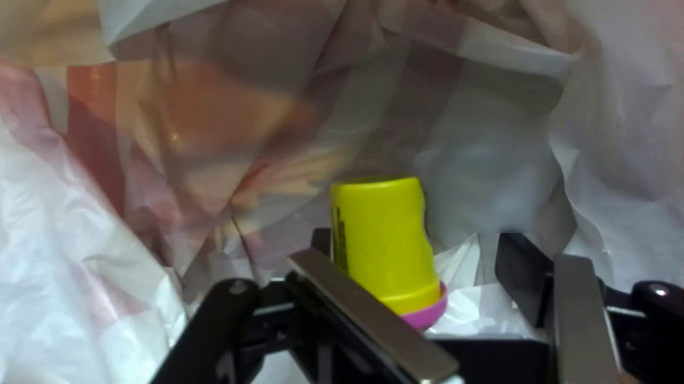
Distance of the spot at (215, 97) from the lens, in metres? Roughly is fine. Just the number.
0.17

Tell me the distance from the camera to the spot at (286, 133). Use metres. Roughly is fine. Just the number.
0.18

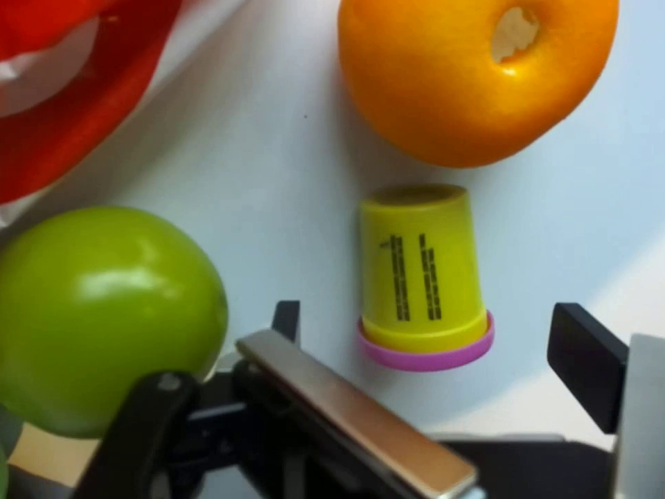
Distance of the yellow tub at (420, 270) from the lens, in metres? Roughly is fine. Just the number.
0.17

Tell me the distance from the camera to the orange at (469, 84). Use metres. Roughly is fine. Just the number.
0.12

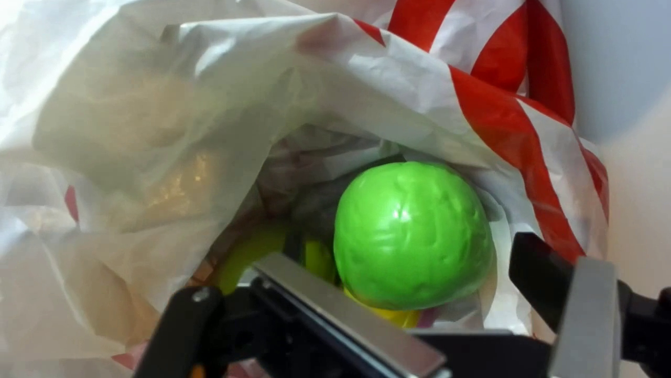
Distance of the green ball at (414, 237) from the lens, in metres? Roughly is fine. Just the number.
0.16

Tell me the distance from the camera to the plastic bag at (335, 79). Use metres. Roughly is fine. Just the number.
0.14

